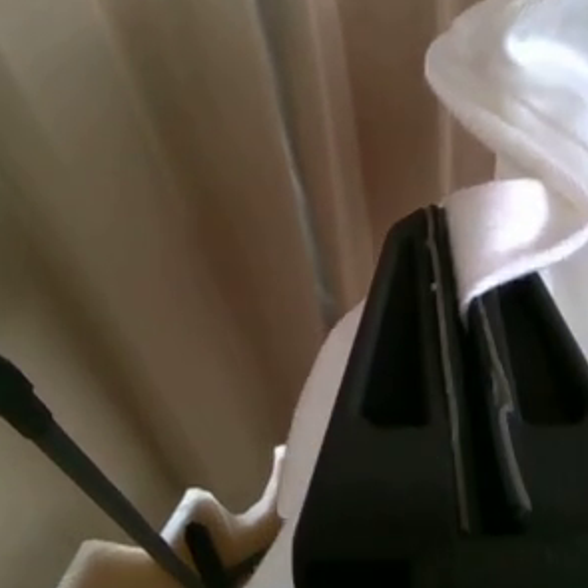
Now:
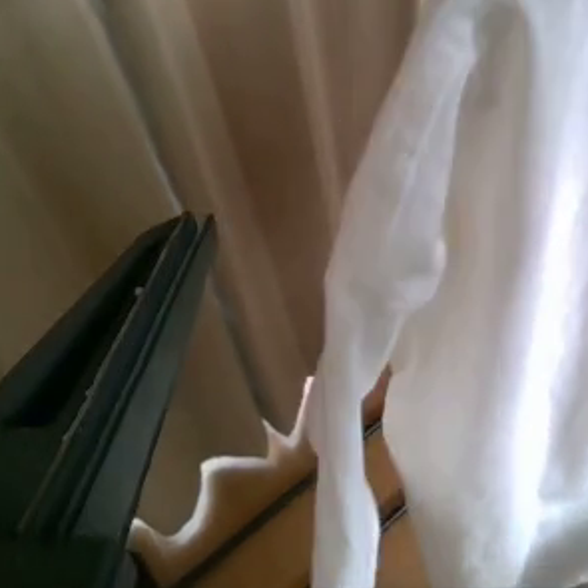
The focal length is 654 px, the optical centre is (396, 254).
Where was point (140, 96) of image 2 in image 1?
[277, 54]
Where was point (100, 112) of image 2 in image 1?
[236, 67]
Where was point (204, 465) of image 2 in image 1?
[277, 447]
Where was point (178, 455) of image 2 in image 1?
[256, 432]
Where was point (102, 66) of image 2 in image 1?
[245, 19]
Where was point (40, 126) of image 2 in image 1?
[176, 77]
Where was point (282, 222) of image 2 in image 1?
[390, 206]
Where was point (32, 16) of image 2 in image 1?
out of view
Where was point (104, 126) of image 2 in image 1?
[237, 82]
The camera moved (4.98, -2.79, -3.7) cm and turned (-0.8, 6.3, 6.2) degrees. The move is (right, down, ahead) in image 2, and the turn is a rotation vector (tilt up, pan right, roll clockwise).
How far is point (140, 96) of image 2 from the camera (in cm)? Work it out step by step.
In image 1: (277, 54)
Lens distortion: small
Corrected for the turn = (277, 54) rotated by (0.8, -6.3, -6.2) degrees = (178, 57)
Parallax in y = 57 - 96 = -39 px
Pixels from centre = 57 - 254 = -197 px
Depth = (focal length * move down - pixels from centre * move ahead) / parallax = (654 * (-2.79) - (-197) * (-3.7)) / (-39) = (-1824.66 - 728.9) / (-39) = -2553.56 / (-39) = 65.5 cm
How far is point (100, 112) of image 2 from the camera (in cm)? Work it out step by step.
In image 1: (236, 67)
Lens distortion: small
Corrected for the turn = (236, 67) rotated by (0.8, -6.3, -6.2) degrees = (136, 73)
Parallax in y = 73 - 112 = -39 px
Pixels from centre = 73 - 254 = -181 px
Depth = (focal length * move down - pixels from centre * move ahead) / parallax = (654 * (-2.79) - (-181) * (-3.7)) / (-39) = (-1824.66 - 669.7) / (-39) = -2494.36 / (-39) = 64.0 cm
